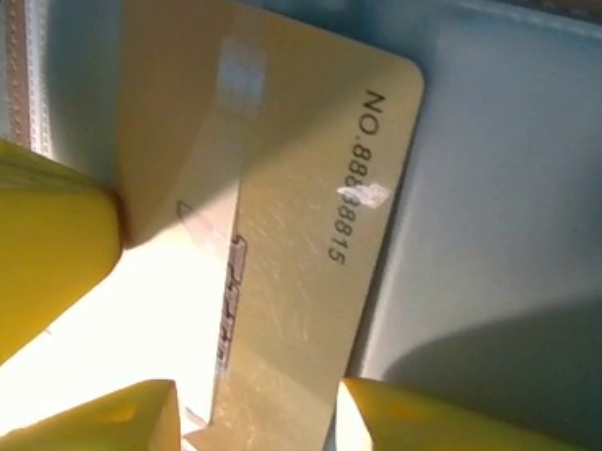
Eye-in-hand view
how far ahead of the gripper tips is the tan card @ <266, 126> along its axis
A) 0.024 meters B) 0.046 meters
A
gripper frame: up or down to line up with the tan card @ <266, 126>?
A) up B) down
A
